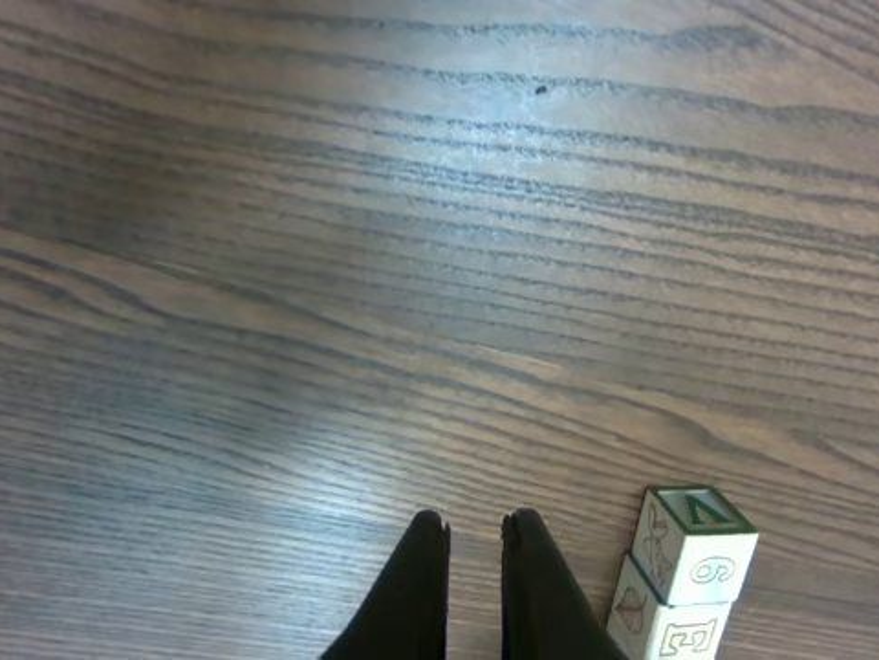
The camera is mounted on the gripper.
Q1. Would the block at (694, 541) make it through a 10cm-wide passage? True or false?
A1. True.

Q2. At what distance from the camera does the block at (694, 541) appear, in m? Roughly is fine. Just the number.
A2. 0.20

